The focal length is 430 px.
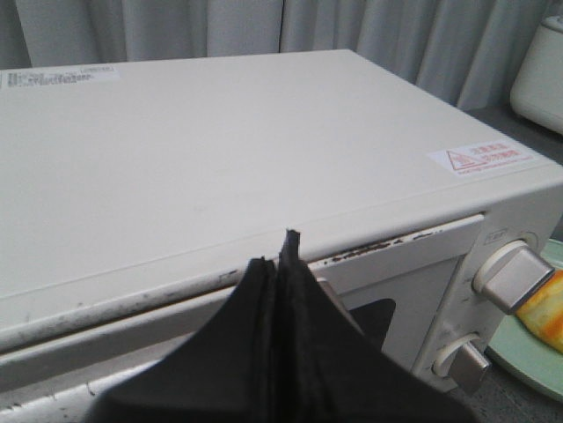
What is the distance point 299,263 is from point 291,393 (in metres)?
0.040

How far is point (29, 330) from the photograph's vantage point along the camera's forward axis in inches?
4.47

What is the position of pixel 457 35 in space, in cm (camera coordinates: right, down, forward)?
(27.8, -24.7, 68.8)

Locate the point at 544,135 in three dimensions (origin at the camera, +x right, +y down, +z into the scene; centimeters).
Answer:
(44.8, -9.6, 74.2)

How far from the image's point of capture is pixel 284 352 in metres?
0.093

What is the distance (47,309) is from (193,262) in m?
0.042

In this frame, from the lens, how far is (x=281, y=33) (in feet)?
1.806

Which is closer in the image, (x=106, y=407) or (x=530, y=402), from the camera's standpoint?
(x=106, y=407)

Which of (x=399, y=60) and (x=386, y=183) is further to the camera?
(x=399, y=60)

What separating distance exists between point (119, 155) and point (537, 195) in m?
0.194

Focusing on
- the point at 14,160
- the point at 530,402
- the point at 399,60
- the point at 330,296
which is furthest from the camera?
the point at 399,60

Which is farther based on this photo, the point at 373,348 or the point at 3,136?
the point at 3,136

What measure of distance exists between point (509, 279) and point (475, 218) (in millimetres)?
51

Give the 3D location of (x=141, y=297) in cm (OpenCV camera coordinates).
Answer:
(-4.1, 3.1, 12.6)

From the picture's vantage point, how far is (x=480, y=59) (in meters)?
0.737

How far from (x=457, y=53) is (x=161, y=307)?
71.5 centimetres

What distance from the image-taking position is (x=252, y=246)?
0.147 m

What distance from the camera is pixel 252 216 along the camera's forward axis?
162 mm

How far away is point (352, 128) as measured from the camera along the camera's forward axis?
0.779 feet

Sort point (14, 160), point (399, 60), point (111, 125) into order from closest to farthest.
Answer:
point (14, 160)
point (111, 125)
point (399, 60)

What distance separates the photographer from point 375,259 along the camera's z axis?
0.551 feet

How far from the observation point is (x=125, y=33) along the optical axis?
464 mm

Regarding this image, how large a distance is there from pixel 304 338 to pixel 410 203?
0.112m
